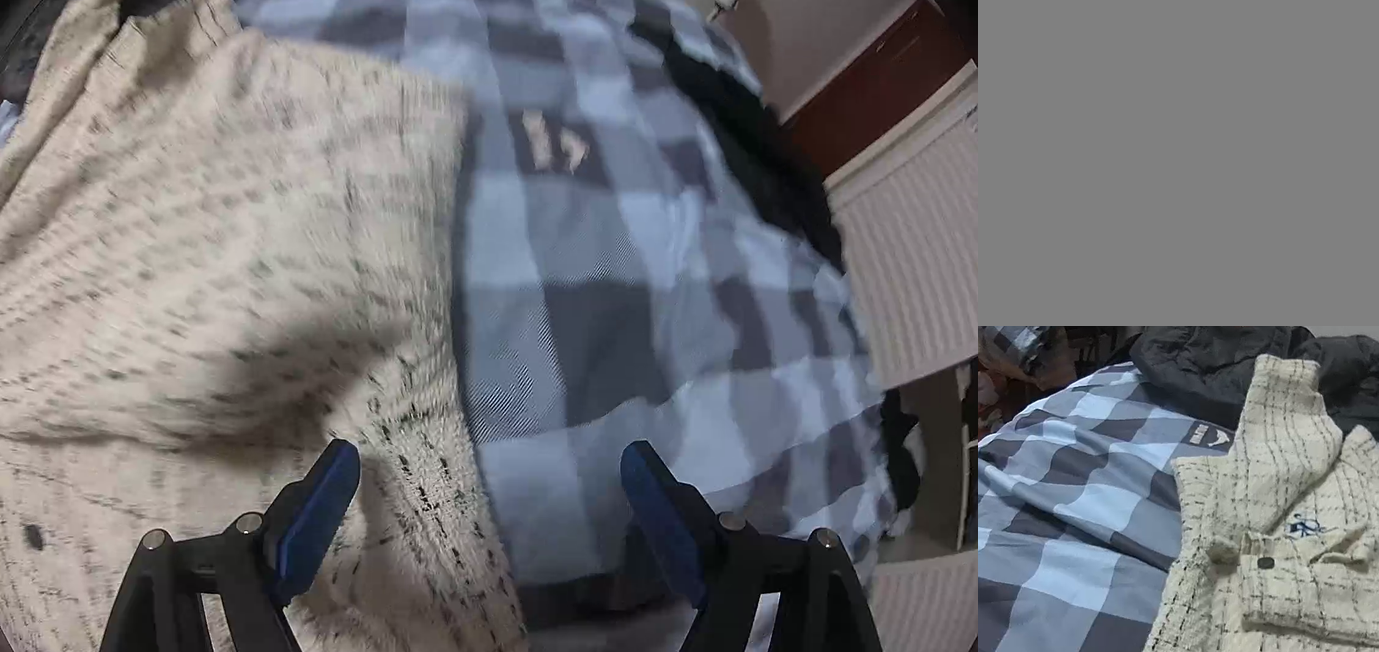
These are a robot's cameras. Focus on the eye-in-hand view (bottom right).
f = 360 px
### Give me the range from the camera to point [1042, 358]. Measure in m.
1.329m

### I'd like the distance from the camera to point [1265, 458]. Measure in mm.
432mm

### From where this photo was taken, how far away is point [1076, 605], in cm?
29.1cm

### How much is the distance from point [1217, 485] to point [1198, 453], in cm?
14.0cm

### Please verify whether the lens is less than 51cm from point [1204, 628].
yes

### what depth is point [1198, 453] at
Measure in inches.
20.0in

